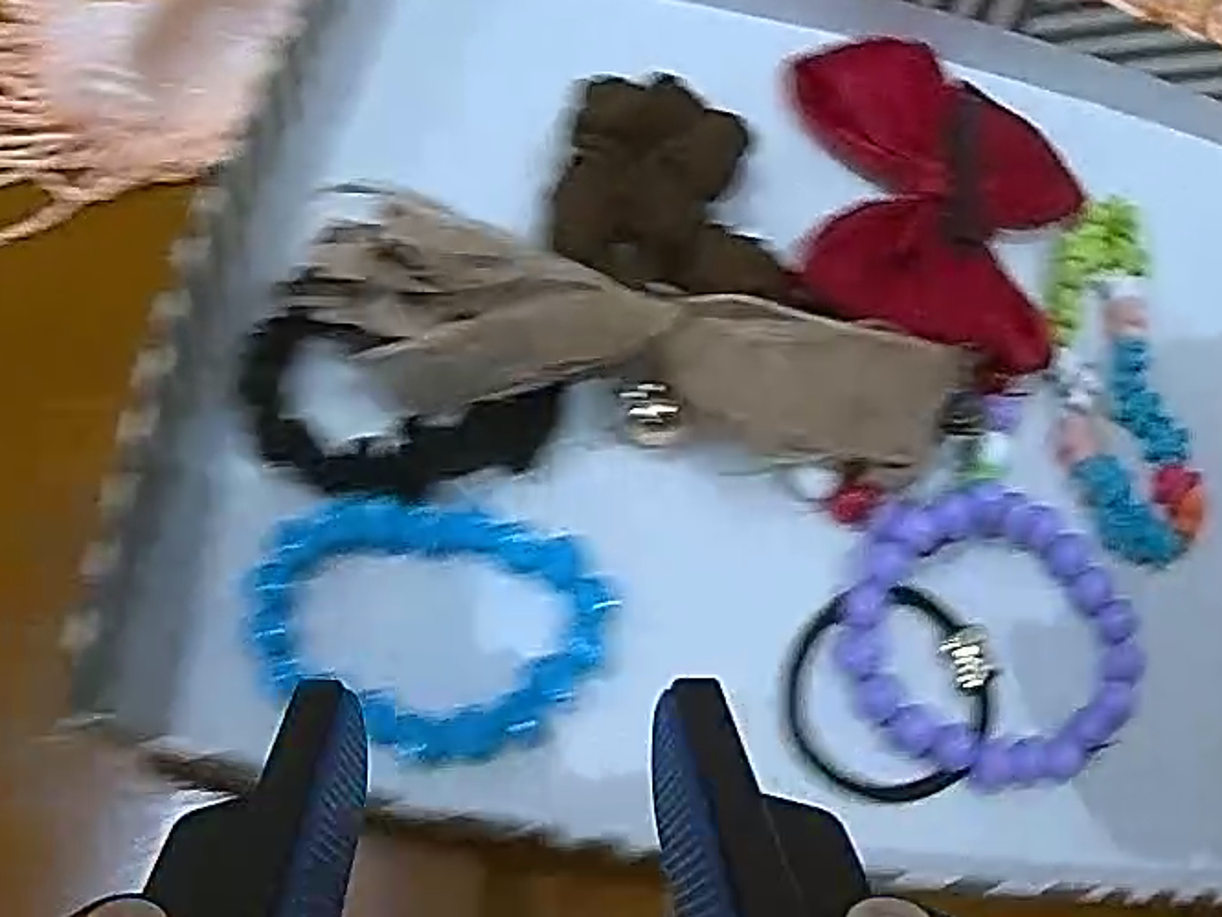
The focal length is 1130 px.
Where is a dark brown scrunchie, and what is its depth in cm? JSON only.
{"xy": [651, 164], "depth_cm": 24.6}
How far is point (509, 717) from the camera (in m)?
0.202
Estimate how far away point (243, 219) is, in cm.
23.0
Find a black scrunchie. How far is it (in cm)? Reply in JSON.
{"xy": [508, 429], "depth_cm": 22.7}
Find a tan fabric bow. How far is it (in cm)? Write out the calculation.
Pixel: (476, 313)
Opposite edges: (302, 271), (931, 449)
Size in the image = √((931 − 302)² + (449 − 271)²) = 654 px
Physical size ≈ 13.0 cm
Depth = focal length × physical size ÷ size in the image = 1130 × 13.0 ÷ 654 = 22.5 cm
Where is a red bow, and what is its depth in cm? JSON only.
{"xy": [967, 171], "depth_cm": 24.9}
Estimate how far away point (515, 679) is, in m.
0.212
